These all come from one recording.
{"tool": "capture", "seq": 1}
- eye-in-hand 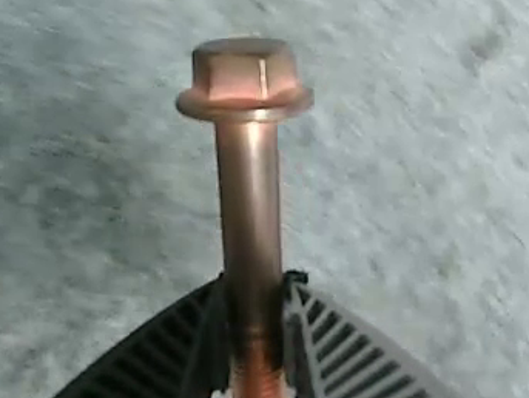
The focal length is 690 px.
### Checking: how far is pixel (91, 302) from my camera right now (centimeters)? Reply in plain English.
The camera's distance to pixel (91, 302) comes out to 18.4cm.

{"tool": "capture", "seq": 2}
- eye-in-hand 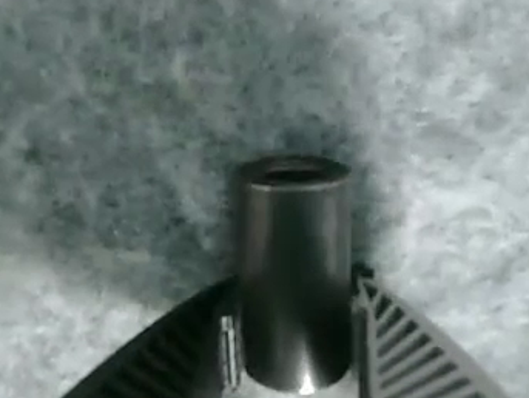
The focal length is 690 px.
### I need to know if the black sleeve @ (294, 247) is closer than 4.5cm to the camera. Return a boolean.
False

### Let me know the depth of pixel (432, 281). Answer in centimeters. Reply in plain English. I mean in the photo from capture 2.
In camera coordinates, pixel (432, 281) has a depth of 12.0cm.

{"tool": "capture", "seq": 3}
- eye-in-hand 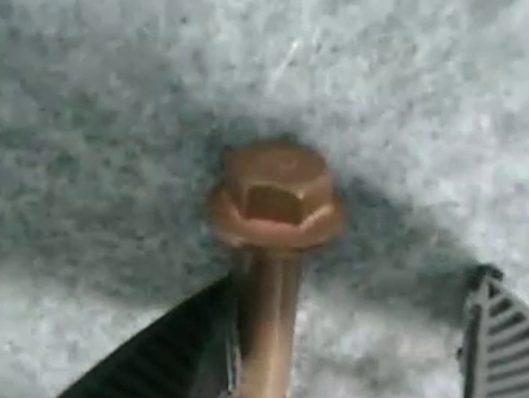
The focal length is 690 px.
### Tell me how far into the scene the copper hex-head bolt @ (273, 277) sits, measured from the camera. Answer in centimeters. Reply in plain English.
Looking through the camera, the copper hex-head bolt @ (273, 277) is about 11.5cm away.

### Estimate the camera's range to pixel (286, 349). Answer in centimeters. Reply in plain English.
Along the camera's viewing axis, pixel (286, 349) is 12.3cm out.

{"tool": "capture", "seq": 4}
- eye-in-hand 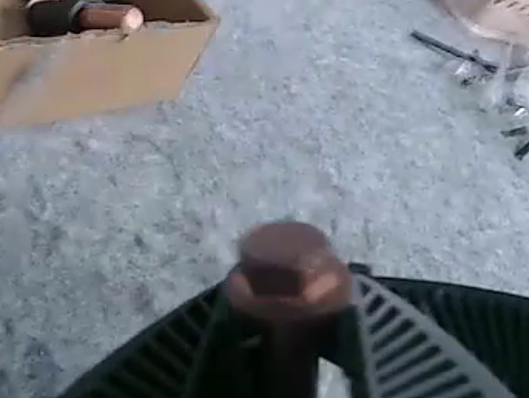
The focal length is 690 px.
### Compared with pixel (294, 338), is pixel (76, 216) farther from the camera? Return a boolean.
True

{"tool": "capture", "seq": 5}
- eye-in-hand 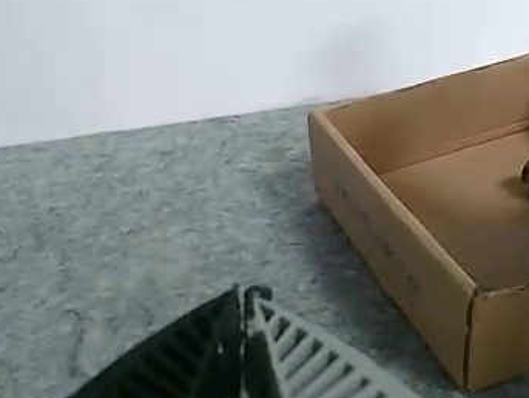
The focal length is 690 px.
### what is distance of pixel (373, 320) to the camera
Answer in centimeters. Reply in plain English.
Judging by eye, pixel (373, 320) is 29.2cm from the camera.

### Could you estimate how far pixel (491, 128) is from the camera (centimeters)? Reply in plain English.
From the viewpoint of this photo, pixel (491, 128) is 38.8cm away.

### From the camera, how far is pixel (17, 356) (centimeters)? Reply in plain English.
The distance between the lens and pixel (17, 356) is 30.4cm.

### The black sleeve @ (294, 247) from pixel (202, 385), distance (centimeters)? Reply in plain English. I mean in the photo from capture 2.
Straight-line distance, the black sleeve @ (294, 247) to pixel (202, 385): 2.5cm.

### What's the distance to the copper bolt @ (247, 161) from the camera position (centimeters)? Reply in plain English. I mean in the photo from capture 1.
The z-distance from the camera to the copper bolt @ (247, 161) is 11.2cm.

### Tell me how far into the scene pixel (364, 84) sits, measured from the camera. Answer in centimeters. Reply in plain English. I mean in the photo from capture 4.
In camera coordinates, pixel (364, 84) has a depth of 43.2cm.

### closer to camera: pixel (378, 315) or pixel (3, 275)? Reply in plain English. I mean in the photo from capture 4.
For pixel (378, 315) versus pixel (3, 275), closer to the camera is pixel (378, 315).

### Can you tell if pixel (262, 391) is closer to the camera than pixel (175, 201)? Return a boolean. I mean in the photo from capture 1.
True

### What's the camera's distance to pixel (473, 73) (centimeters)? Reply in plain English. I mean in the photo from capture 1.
Seen from the camera, pixel (473, 73) lies at a depth of 27.5cm.

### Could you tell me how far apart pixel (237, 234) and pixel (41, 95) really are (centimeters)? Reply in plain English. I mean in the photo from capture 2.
The distance of pixel (237, 234) from pixel (41, 95) is about 3.8cm.

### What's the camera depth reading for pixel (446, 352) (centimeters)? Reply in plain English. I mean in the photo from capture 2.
The range from the camera to pixel (446, 352) is 10.1cm.

